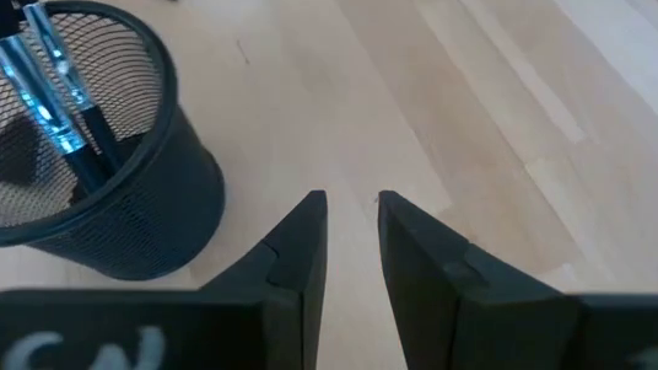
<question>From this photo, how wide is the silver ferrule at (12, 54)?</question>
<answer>Just about 0.010 metres.</answer>
